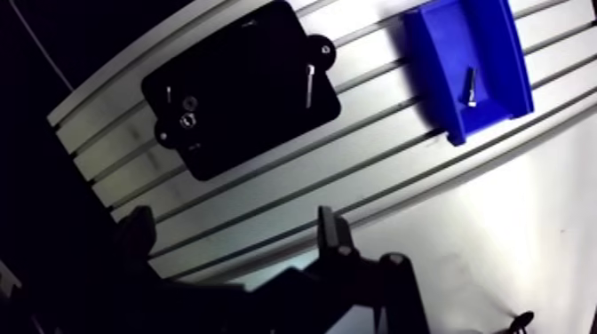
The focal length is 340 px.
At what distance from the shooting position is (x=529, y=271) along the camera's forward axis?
48.5cm

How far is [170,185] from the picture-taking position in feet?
1.453

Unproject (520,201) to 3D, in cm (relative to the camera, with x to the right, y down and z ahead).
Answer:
(33.7, 3.7, 42.8)

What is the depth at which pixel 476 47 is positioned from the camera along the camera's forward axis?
352 mm

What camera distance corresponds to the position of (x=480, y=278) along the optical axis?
19.23 inches

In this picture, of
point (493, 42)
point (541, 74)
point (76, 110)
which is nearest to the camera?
point (493, 42)

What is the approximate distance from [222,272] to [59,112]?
1.132ft

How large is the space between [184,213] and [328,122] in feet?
0.770

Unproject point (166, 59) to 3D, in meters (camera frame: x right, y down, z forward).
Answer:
(-0.154, -0.140, 0.370)

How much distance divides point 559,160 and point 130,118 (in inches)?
24.22

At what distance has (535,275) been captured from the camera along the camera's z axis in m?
0.490

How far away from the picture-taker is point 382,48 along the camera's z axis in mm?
362

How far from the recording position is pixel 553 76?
0.365m

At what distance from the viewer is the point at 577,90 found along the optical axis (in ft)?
1.191

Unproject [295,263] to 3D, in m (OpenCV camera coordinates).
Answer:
(0.001, 0.125, 0.480)

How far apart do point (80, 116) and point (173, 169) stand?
159 mm

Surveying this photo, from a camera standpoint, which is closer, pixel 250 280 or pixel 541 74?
pixel 541 74

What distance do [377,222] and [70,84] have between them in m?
1.463

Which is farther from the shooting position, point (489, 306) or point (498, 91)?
point (489, 306)

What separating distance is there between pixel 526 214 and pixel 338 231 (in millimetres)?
447

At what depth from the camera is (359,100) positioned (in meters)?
0.390

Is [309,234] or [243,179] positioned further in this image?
[309,234]

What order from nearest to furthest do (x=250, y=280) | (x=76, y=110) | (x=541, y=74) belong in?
1. (x=541, y=74)
2. (x=76, y=110)
3. (x=250, y=280)
